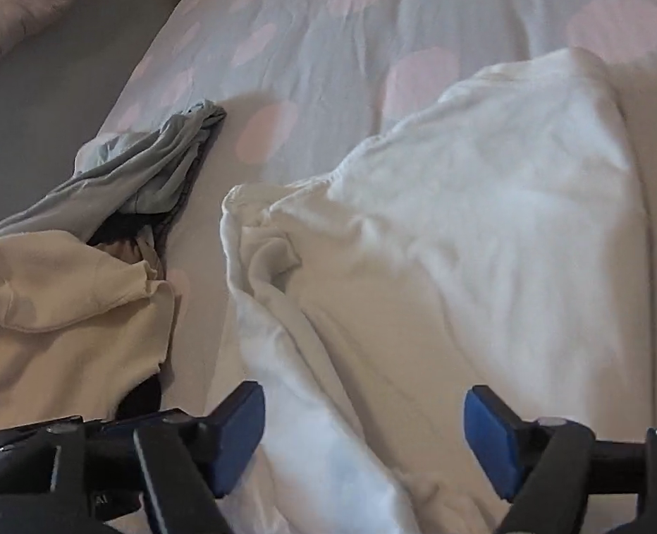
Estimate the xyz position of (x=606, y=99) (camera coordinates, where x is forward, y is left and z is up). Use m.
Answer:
(0.225, -0.136, 0.084)

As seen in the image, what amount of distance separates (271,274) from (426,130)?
0.129 m

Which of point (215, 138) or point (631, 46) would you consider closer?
point (631, 46)

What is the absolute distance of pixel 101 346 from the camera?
38.9cm

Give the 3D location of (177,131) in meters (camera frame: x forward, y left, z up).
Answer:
(0.482, 0.147, 0.130)

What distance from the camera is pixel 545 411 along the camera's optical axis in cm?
19.0

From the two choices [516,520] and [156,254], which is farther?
[156,254]

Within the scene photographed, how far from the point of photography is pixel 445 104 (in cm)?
29.0

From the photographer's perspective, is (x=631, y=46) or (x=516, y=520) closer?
(x=516, y=520)

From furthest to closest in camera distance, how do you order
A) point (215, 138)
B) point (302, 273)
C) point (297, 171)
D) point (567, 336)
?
point (215, 138), point (297, 171), point (302, 273), point (567, 336)

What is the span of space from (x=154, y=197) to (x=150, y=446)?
410mm

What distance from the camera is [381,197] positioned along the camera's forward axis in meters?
0.310

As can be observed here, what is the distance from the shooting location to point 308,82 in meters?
0.443

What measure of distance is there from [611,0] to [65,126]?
165.3 centimetres

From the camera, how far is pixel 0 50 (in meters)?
1.233

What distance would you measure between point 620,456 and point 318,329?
219 millimetres

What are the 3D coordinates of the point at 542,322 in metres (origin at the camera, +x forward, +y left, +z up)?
(0.209, -0.090, -0.024)

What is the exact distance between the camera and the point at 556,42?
0.289 m

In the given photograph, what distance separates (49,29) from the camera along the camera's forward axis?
4.764 ft

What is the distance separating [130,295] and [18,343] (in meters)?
0.121

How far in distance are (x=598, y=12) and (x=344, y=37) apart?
9.33 inches

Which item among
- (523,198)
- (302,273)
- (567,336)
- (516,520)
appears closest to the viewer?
(516,520)

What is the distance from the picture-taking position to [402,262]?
0.903ft
